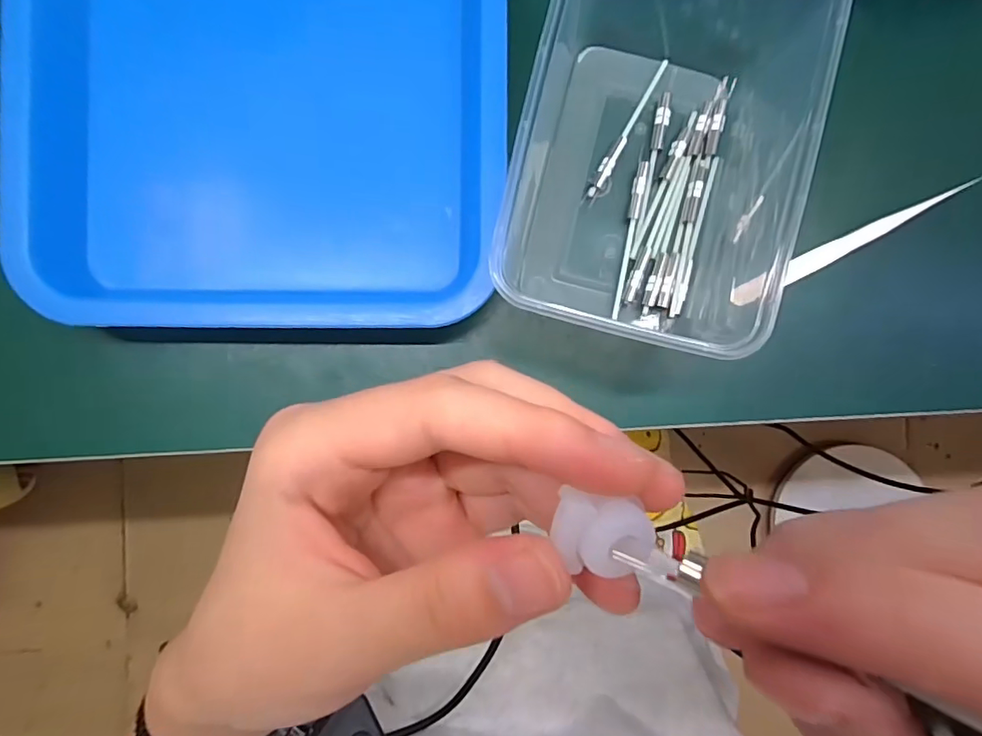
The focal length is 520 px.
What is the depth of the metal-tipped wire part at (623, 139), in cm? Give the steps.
Edges: (667, 60), (590, 201)
Actual size ≈ 8.0 cm
Size in the image = sqrt((667 - 590)^2 + (201 - 60)^2) = 161 px
Depth = focal length * actual size / size in the image = 520 * 8.0 / 161 = 25.8 cm
